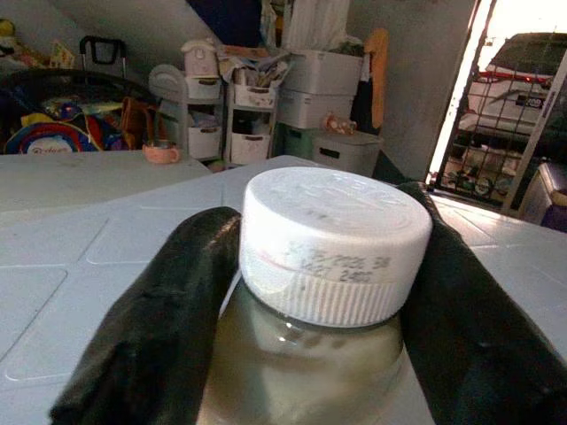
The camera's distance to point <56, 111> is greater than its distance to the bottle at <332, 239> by 46.8 in.
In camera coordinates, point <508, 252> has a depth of 15.5 in.
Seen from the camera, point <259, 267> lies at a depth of 2.7 in.
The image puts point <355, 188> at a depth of 3.5 in.
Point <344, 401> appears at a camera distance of 2.9 in.
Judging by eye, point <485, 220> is 19.1 in from the camera.
